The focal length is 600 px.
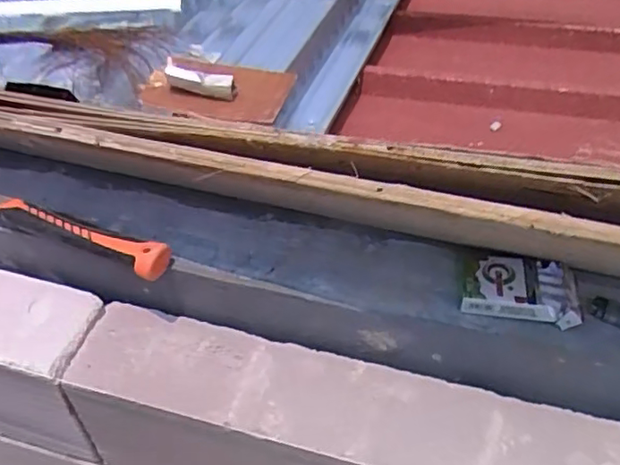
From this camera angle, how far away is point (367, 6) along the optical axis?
1213 millimetres

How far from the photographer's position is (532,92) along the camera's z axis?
104.9 cm

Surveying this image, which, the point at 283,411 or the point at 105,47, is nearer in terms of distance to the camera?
the point at 283,411

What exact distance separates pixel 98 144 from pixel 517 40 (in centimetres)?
96.5

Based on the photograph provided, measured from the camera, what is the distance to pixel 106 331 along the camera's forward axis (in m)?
0.593

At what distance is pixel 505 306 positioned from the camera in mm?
530

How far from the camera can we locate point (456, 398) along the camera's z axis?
549 mm

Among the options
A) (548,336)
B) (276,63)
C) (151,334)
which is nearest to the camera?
(548,336)

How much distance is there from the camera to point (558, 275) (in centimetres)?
55.8

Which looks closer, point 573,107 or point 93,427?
point 93,427

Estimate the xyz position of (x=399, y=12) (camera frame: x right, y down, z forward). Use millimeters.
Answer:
(187, -458, 1260)

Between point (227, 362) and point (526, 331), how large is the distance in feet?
0.901

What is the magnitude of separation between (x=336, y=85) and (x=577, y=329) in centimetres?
72.6

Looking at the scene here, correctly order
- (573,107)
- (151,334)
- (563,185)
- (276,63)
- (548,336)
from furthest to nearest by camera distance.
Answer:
(276,63) > (573,107) > (151,334) > (548,336) > (563,185)

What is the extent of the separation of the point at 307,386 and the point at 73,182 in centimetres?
33.9

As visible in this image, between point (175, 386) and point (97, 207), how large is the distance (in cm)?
21.7

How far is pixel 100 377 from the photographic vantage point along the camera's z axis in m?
0.556

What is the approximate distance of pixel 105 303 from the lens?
0.617m

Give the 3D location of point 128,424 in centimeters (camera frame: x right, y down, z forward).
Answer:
(-17.5, 18.5, 58.2)

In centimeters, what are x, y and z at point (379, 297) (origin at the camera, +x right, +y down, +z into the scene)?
(6.4, 5.9, 55.0)

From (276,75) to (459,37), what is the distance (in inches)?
18.53

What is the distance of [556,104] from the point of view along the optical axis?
105.7 cm
